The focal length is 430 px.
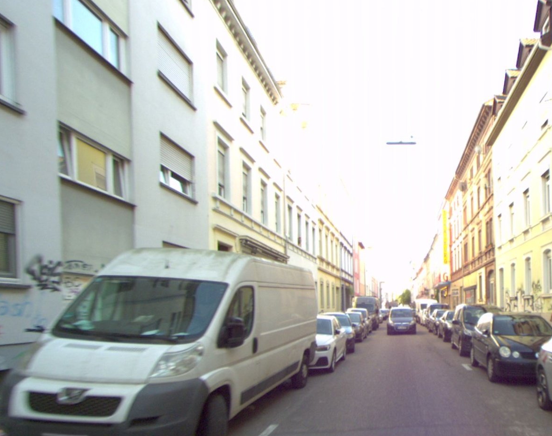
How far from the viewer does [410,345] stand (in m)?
16.9

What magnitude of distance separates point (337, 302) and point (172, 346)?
34.0 metres

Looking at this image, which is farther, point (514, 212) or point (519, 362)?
point (514, 212)

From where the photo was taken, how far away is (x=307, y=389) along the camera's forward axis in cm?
893

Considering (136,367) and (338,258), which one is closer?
(136,367)

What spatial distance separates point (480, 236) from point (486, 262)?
3600 millimetres

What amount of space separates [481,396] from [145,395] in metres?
5.64

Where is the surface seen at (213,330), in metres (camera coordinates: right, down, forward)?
(-0.68, 1.27, 5.04)

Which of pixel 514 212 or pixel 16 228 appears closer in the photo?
pixel 16 228

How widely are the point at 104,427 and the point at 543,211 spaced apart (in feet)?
57.3

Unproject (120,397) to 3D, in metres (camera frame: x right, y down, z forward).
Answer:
(-1.44, 1.72, 4.38)

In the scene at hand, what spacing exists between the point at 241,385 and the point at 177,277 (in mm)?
1568

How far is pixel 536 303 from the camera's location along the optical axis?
16462 millimetres

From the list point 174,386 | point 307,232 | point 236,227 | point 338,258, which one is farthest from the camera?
point 338,258

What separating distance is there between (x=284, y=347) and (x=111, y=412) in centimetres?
341

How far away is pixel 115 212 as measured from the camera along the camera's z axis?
10.3 metres

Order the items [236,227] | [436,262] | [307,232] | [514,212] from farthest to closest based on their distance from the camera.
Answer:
[436,262] > [307,232] > [514,212] > [236,227]

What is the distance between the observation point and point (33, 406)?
14.8 ft

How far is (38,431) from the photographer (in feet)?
14.5

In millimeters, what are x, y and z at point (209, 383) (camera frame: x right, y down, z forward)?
(-718, 1790, 4791)

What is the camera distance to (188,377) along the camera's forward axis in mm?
4625

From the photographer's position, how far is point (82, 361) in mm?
4910

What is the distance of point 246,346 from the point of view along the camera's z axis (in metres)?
5.69
